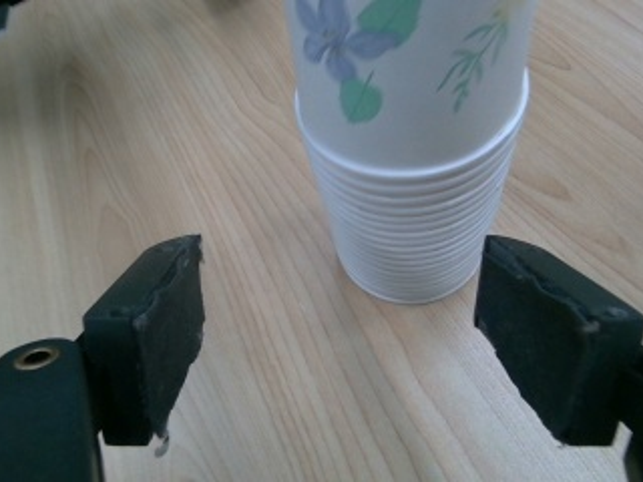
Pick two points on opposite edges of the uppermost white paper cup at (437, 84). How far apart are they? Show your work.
True span ≈ 6.0 cm
Edge pixels: (298, 84), (523, 84)
Apparent span = 523 - 298 = 225 px
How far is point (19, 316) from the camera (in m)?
0.253
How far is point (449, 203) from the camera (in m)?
0.136
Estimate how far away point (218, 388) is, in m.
0.206
